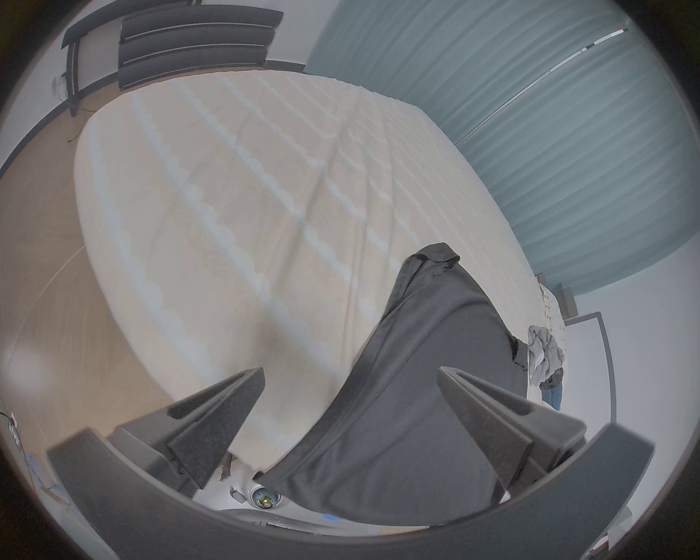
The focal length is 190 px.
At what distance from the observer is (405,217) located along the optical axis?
0.293 metres

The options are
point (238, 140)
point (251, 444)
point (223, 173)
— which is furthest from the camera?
point (238, 140)

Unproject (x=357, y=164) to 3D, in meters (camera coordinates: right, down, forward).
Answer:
(0.014, -0.185, 0.275)

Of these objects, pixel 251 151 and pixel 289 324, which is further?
pixel 251 151

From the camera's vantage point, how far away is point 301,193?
0.661 ft

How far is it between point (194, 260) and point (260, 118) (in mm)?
236

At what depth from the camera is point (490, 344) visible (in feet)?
1.027

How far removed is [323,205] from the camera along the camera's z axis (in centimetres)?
21.3

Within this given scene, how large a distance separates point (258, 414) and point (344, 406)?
0.242 feet

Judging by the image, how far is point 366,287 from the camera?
0.208m

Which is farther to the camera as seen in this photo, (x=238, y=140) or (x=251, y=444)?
(x=238, y=140)

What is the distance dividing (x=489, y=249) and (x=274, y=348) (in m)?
0.626

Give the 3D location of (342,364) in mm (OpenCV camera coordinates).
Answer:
(-6, 79, 167)

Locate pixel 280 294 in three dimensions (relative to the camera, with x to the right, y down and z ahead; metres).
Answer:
(-0.059, 0.013, 0.158)

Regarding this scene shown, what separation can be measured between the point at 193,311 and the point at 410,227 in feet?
0.974

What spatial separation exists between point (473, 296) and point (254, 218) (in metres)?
0.370

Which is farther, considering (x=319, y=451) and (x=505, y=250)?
(x=505, y=250)

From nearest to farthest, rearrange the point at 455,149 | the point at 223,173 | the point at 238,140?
the point at 223,173
the point at 238,140
the point at 455,149

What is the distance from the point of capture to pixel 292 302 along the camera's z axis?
0.530 ft

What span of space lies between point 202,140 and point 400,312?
316mm

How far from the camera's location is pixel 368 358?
0.178 meters

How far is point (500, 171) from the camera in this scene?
1017mm

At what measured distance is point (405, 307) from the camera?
0.733 ft
